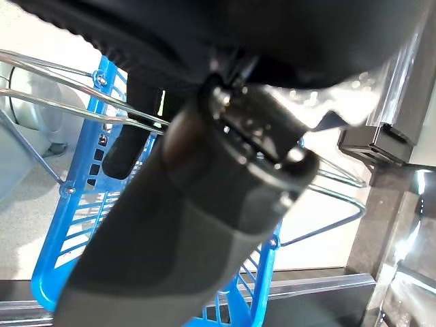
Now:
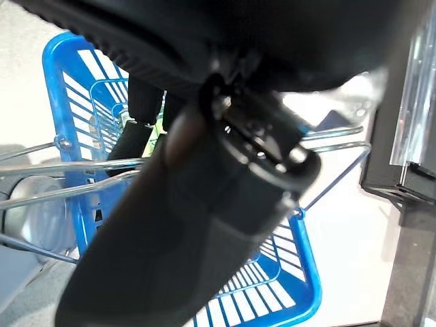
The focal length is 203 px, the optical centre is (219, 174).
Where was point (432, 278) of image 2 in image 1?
[393, 231]
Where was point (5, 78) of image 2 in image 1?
out of view
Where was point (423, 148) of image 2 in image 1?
[396, 110]
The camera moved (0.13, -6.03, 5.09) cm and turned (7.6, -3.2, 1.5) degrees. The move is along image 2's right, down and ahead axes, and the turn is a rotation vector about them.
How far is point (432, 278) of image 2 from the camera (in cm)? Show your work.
Same point in image 1: (393, 231)
Lens distortion: too large to triangulate
Estimated depth ≈ 76.7 cm
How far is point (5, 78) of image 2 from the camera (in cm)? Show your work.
Same point in image 1: out of view, so can't triangulate
Estimated depth ≈ 35.7 cm
